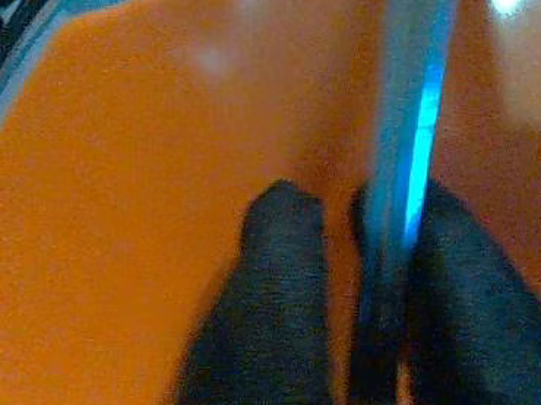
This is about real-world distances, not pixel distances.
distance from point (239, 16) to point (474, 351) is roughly 0.075 m
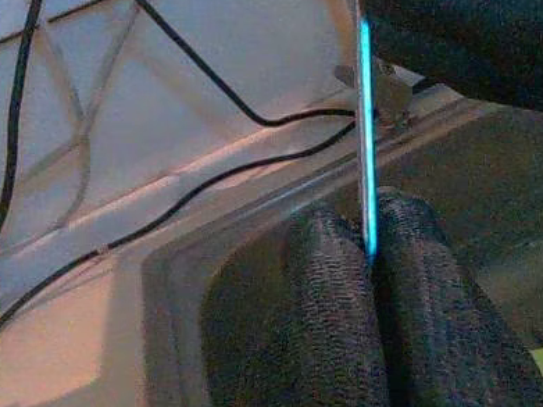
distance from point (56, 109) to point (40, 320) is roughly 0.175 m
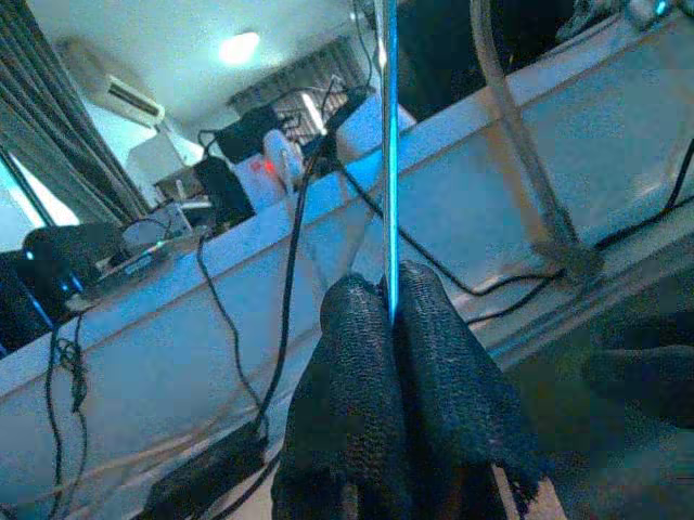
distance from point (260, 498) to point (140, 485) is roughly 0.178 m
